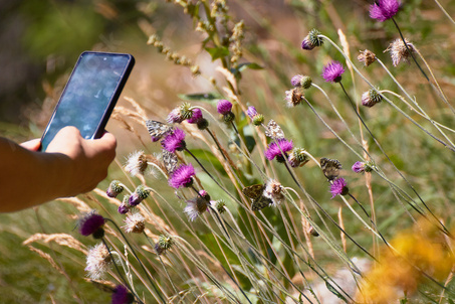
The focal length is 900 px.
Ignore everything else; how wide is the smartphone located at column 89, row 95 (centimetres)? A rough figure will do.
about 6 cm

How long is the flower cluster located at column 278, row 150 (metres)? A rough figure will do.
about 0.04 m

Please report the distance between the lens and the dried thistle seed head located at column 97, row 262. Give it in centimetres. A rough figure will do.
about 104 cm

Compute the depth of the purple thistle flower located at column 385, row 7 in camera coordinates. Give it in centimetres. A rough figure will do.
about 100 cm

